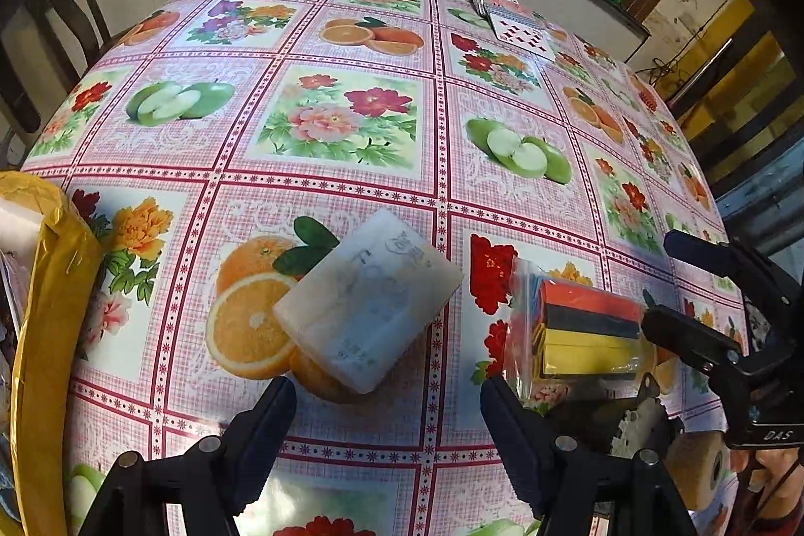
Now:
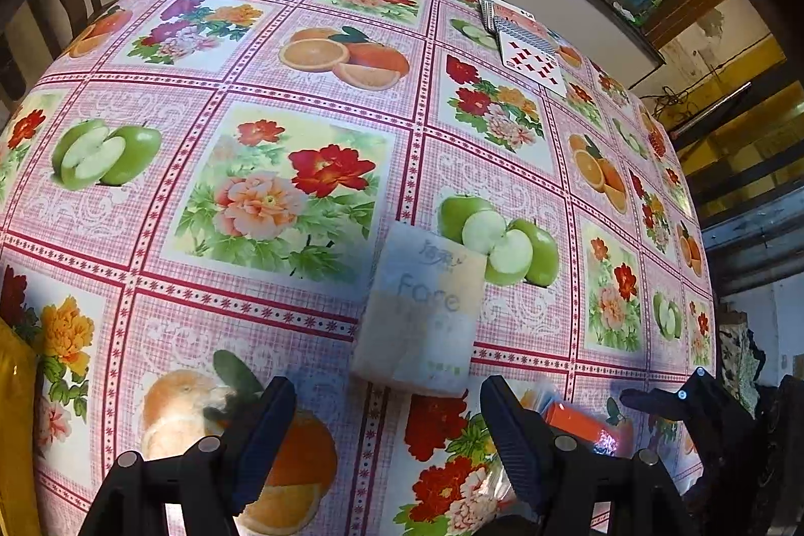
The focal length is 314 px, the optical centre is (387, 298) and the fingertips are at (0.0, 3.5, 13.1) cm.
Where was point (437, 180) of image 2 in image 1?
[460, 109]
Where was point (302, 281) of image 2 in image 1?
[368, 166]
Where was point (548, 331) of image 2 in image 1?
[573, 217]
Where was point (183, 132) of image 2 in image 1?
[253, 83]
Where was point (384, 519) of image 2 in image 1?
[461, 378]
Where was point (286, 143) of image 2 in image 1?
[340, 87]
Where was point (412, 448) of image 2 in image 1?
[478, 300]
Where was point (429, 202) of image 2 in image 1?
[458, 120]
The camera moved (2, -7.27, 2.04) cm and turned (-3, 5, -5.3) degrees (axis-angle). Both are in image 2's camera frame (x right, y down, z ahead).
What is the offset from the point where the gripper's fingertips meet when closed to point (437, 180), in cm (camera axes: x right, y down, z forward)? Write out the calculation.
In image 1: (460, 109)
Lens distortion: too large to triangulate
Estimated depth ≈ 16.3 cm
Right of the camera ≈ 2.7 cm
Down from the camera ≈ -6.5 cm
From the fingertips = (right, down, depth) - fingertips = (2.7, -6.5, 16.3) - (0.0, 3.5, 13.1) = (2.7, -10.0, 3.2) cm
Between the fingers? no
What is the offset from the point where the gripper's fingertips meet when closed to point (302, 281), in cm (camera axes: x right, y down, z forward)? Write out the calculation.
In image 1: (368, 166)
Lens distortion: small
With the camera's turn undone = (368, 166) rotated by (3, -5, 5.3) degrees = (353, 143)
Parallax in y = 143 - 281 = -138 px
Pixels from centre = 143 - 298 = -155 px
Depth = (focal length × move down - pixels from centre × move ahead) / parallax = (314 × (-7.27) - (-155) × 2.04) / (-138) = (-2282.78 - (-316.2)) / (-138) = -1966.58 / (-138) = 14.3 cm
Right of the camera = (x - centre x) × depth / focal length = (302 - 387) × 14.3 / 314 = -3.9 cm
Down from the camera = (y - centre y) × depth / focal length = (281 - 298) × 14.3 / 314 = -0.8 cm
From the fingertips = (right, down, depth) - fingertips = (-3.9, -0.8, 14.3) - (0.0, 3.5, 13.1) = (-3.9, -4.3, 1.2) cm
Between the fingers? no
